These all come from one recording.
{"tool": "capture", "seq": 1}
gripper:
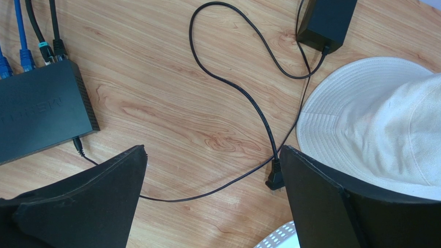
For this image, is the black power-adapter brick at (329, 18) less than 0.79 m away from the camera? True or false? true
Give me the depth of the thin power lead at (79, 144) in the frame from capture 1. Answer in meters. about 0.302 m
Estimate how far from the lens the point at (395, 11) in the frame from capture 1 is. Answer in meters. about 0.388 m
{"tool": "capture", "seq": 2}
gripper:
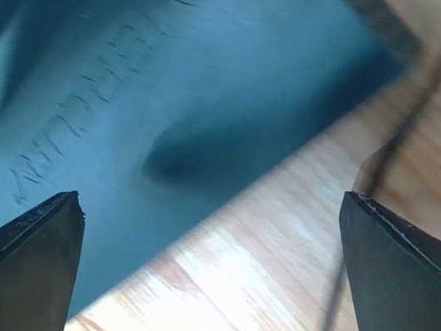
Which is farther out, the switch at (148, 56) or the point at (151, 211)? the point at (151, 211)
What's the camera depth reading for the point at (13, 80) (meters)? about 0.167 m
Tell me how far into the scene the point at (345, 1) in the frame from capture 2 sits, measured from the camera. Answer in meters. about 0.111 m
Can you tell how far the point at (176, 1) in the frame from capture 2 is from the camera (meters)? about 0.130 m
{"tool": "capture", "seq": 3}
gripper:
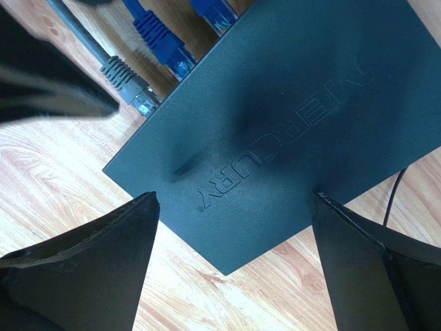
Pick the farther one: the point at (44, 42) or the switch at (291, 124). the switch at (291, 124)
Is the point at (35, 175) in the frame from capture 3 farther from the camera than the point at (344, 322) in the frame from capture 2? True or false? true
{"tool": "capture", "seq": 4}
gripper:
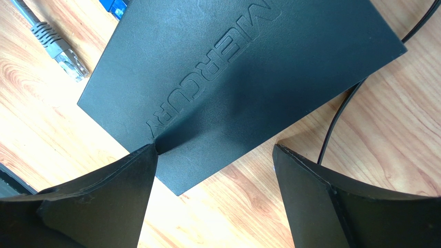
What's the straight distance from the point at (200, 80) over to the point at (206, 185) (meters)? about 0.107 m
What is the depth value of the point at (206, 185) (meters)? about 0.191 m
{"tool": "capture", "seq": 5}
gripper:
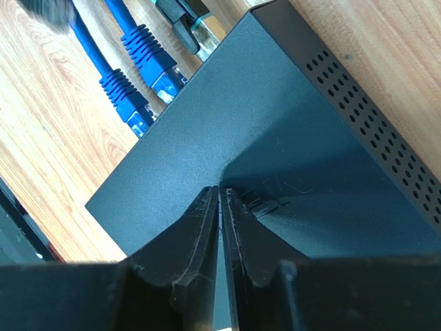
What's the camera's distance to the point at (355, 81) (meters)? about 0.125 m
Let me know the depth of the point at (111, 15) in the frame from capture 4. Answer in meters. about 0.142 m
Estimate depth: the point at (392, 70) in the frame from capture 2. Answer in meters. about 0.114 m
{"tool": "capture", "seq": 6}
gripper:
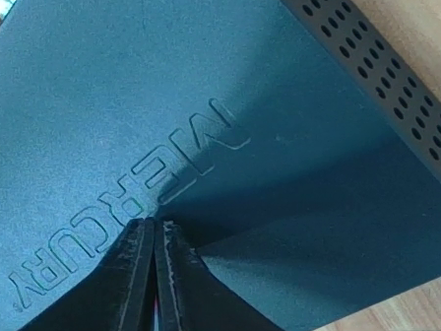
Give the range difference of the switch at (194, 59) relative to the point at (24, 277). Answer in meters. about -0.058 m
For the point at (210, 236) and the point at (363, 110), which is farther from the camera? the point at (210, 236)
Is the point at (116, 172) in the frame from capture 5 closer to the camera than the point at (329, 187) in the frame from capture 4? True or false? false
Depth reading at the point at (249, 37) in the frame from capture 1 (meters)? about 0.356 m
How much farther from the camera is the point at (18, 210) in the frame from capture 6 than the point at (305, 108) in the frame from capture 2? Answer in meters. 0.043 m
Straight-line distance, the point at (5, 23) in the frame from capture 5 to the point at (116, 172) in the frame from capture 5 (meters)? about 0.118 m
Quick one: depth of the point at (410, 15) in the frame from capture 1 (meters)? about 0.391 m
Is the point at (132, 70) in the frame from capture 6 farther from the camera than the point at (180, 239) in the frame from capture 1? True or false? false
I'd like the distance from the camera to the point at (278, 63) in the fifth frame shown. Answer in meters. about 0.110 m
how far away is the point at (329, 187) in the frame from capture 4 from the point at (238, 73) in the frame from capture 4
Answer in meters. about 0.063 m
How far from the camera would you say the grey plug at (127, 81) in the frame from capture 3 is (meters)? about 0.150 m
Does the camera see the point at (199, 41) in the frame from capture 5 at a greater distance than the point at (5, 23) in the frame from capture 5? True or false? false
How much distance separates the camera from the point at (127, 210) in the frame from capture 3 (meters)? about 0.117 m
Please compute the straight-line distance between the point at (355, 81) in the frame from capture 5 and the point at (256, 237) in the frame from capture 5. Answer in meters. about 0.066 m
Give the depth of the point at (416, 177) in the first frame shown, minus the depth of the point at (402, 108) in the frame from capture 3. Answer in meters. 0.138 m
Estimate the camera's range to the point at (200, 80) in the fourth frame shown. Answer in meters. about 0.116 m
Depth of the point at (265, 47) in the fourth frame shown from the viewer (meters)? about 0.099 m
